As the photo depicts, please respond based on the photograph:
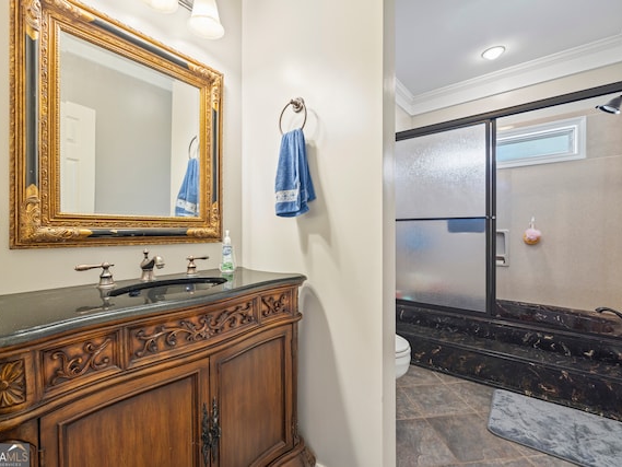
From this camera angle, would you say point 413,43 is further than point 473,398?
Yes

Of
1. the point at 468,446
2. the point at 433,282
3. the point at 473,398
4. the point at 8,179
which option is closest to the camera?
the point at 8,179

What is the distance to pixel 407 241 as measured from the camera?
3.28m

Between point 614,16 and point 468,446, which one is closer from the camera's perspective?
point 468,446

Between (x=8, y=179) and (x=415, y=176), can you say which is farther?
(x=415, y=176)

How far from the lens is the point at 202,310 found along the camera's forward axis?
942 mm

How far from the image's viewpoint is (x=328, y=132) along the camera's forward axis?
1378mm

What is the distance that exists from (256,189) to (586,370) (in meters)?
2.42

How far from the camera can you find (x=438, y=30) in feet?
7.56

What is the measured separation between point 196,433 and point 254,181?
1200 mm

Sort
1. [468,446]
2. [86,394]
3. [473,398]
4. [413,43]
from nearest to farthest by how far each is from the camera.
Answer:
[86,394], [468,446], [473,398], [413,43]

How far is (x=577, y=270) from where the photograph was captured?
2798 mm

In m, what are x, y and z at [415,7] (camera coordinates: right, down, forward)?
(0.73, -1.58, 2.05)

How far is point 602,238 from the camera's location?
2672 mm

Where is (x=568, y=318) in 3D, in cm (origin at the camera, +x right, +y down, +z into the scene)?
(237, 79, 271)

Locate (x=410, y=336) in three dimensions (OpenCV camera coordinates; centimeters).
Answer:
(88, 91, 260)

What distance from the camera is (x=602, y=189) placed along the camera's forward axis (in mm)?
2672

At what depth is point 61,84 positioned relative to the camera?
1074 millimetres

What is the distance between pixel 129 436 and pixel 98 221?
792 millimetres

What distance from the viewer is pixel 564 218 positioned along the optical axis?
287 centimetres

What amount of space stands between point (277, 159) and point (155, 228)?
69 centimetres

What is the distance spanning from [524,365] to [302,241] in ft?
6.23

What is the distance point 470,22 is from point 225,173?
2172 mm
